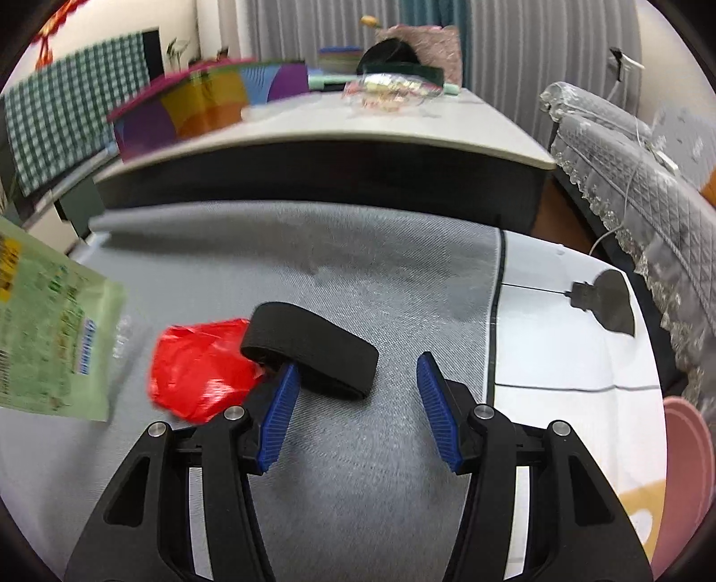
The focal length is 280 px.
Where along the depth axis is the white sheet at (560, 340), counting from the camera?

Around 0.136 m.

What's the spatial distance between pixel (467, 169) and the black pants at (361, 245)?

I don't see the black pants anywhere in the frame.

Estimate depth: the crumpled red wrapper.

Around 0.119 m.

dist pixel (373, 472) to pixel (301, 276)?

Around 0.139 m.

